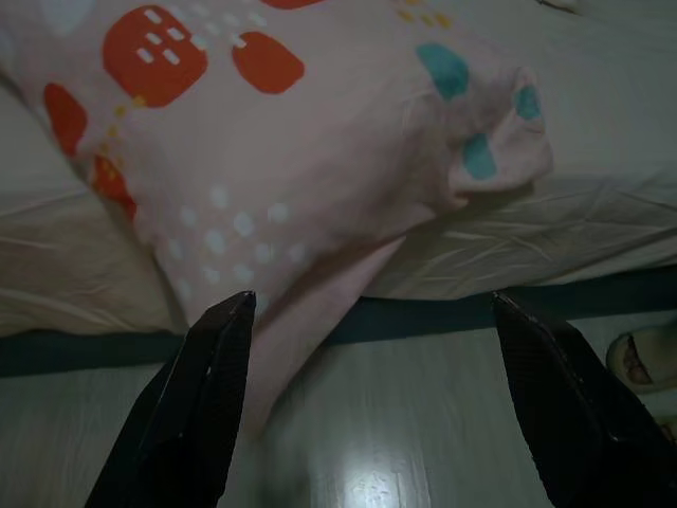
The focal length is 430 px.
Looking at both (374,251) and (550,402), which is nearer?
(550,402)

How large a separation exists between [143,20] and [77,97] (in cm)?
7.8

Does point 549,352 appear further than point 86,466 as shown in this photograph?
No

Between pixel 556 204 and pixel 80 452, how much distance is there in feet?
2.681

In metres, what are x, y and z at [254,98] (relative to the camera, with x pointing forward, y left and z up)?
(0.286, 0.058, 0.100)

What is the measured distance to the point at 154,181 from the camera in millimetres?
285

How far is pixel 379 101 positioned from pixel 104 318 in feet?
1.374

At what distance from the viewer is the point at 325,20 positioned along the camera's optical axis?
325 millimetres

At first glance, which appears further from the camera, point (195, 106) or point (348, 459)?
point (348, 459)

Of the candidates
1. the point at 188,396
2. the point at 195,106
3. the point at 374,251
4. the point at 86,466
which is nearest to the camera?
the point at 188,396

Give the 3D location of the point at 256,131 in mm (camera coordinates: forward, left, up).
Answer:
(279, 55, 76)

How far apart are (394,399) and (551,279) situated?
1.131 feet

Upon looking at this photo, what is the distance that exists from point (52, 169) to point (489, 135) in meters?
0.423

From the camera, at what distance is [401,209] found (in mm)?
367

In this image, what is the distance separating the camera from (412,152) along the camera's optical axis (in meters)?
0.336

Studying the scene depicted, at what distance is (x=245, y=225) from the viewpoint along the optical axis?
0.882ft

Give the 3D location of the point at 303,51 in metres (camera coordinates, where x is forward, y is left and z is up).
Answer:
(0.304, 0.027, 0.141)

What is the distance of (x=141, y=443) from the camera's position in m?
0.063

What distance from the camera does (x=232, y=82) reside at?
29.1 centimetres

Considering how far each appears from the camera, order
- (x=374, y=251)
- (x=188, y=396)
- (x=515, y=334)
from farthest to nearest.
1. (x=374, y=251)
2. (x=515, y=334)
3. (x=188, y=396)

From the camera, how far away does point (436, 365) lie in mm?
812

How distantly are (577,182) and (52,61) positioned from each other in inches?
21.16

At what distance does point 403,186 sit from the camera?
0.349 metres
